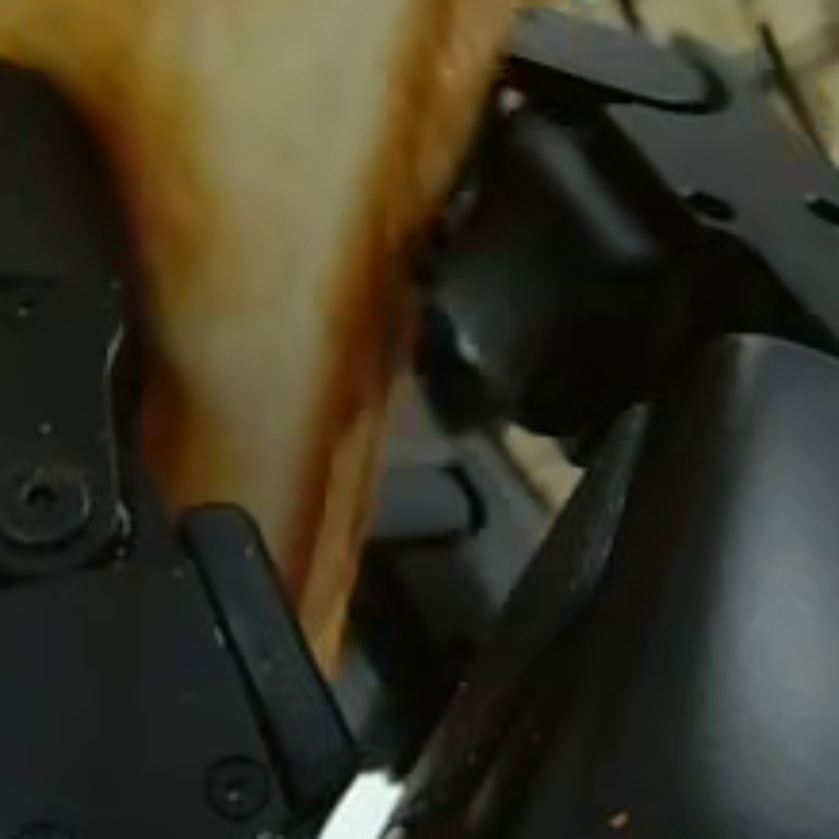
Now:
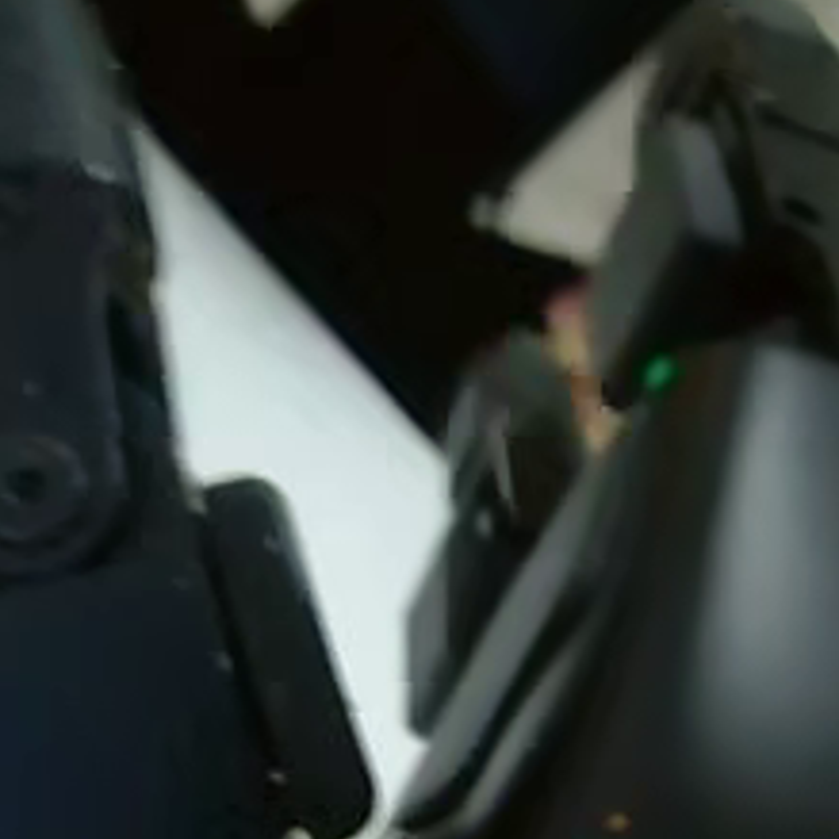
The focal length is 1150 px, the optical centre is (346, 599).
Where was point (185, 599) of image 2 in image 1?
on the gripper
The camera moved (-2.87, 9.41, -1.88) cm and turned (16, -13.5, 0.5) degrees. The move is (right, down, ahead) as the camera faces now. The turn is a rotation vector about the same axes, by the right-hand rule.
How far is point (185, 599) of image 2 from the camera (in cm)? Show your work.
Same point in image 1: it moves with the camera, so can't triangulate
Estimated depth ~ 7.7 cm
